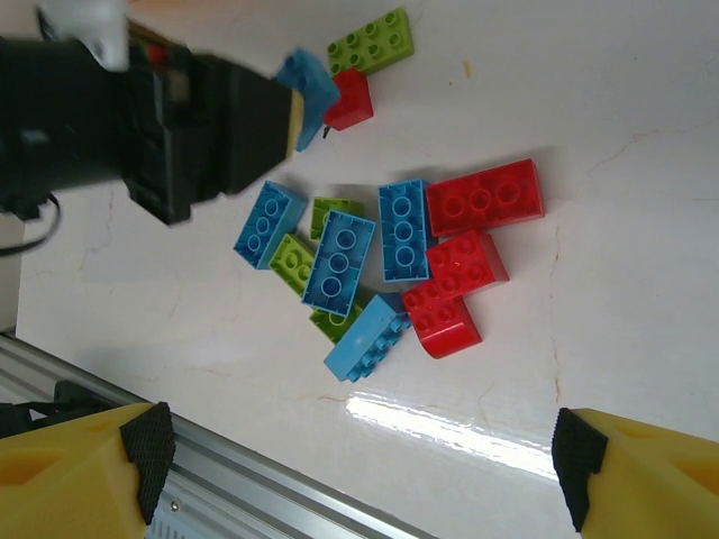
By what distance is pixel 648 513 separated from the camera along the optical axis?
6.6cm

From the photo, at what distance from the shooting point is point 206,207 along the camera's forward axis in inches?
16.10

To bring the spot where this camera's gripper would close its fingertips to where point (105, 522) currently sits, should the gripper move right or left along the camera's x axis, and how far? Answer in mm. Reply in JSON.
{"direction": "left", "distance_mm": 43}

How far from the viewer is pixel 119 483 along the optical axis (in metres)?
0.075

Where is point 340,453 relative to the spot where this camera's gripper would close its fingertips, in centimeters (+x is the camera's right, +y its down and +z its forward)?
(-1.4, 10.4, 23.6)

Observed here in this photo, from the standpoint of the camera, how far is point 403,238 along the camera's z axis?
0.937ft

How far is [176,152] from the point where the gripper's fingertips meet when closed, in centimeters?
12.9

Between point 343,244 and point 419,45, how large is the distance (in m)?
0.148

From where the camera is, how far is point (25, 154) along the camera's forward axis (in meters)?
0.149

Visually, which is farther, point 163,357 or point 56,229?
point 56,229

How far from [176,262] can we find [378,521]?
291 millimetres

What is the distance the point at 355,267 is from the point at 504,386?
0.118m

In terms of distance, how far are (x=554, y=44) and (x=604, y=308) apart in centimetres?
15.7

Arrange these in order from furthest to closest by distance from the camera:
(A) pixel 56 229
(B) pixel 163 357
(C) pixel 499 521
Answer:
(A) pixel 56 229, (B) pixel 163 357, (C) pixel 499 521

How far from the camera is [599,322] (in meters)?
0.245

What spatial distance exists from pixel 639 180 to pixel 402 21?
0.183m

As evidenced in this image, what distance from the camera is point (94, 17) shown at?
0.171m

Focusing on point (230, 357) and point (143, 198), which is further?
point (230, 357)

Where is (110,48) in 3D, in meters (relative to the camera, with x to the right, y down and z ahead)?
(-0.094, -0.084, 0.166)

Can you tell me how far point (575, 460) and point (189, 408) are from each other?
400 mm

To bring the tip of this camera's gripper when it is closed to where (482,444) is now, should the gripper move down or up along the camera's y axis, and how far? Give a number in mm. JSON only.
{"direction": "down", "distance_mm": 76}

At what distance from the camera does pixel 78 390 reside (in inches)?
19.78

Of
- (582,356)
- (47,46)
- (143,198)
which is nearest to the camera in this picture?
(47,46)

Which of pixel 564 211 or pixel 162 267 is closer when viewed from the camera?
pixel 564 211

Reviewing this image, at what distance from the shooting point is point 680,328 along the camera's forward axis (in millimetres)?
226

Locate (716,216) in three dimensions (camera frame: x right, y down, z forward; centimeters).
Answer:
(18.0, -2.7, 21.9)

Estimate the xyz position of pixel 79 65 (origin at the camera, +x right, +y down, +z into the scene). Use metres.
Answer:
(-0.101, -0.074, 0.159)
